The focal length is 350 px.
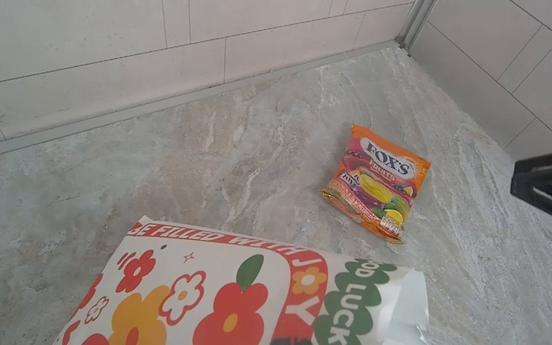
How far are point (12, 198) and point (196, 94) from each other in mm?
277

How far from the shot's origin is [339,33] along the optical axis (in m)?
0.688

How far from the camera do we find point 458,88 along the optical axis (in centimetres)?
74.3

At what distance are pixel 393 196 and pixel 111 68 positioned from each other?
0.445 metres

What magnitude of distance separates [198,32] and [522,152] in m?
0.652

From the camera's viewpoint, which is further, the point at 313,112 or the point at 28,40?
the point at 313,112

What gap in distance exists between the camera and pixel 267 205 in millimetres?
485

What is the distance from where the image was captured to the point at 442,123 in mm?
643

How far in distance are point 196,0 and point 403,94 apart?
0.419m

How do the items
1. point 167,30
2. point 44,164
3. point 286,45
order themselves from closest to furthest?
point 44,164, point 167,30, point 286,45

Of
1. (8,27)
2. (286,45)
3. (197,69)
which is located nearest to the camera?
(8,27)

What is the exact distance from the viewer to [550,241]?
20.86 inches

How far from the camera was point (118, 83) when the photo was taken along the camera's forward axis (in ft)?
1.703

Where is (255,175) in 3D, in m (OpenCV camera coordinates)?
(-0.030, 0.004, 0.508)

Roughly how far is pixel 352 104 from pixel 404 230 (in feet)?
0.784

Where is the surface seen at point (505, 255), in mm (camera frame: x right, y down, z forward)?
(340, 114, 503)

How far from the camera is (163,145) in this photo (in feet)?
1.671

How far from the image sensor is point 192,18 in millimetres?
502

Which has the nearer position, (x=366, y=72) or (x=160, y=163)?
(x=160, y=163)

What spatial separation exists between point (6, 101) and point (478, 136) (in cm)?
75.5

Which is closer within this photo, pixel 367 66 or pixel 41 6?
pixel 41 6

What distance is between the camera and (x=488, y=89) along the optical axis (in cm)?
68.7

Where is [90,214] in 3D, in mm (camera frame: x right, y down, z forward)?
(-226, 47, 437)
